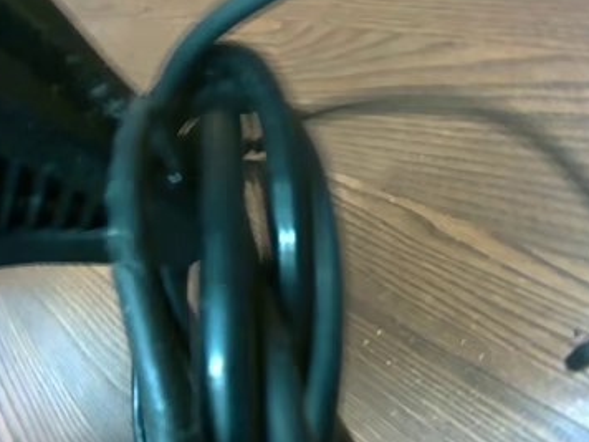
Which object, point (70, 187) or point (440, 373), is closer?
point (70, 187)

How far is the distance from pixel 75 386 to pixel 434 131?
397 mm

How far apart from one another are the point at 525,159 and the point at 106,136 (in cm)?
28.2

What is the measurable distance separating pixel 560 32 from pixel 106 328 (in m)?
0.441

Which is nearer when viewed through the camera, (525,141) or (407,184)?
(525,141)

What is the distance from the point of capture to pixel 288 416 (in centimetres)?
6.9

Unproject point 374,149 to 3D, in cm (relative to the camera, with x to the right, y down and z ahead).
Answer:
(5.8, -5.2, 38.9)

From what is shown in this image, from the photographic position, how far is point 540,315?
287 mm

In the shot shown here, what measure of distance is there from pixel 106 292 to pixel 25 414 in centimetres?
15.3

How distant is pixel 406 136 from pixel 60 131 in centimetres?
31.3

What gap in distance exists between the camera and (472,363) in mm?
300

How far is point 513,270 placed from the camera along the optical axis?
30.2 centimetres

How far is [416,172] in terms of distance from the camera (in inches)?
14.22

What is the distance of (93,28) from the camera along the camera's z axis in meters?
0.762

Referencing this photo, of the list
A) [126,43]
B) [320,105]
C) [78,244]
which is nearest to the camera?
[78,244]

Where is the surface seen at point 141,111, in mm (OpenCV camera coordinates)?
(-29, -21, 100)

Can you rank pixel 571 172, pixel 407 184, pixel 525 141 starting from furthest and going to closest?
pixel 407 184 → pixel 525 141 → pixel 571 172

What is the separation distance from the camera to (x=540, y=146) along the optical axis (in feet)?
1.039

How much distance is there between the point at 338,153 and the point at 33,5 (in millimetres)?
324

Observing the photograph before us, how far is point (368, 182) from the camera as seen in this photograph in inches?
15.04

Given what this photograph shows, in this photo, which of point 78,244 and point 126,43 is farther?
point 126,43

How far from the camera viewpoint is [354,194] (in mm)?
386

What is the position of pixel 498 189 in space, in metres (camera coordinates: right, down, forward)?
(0.123, -0.019, 0.324)
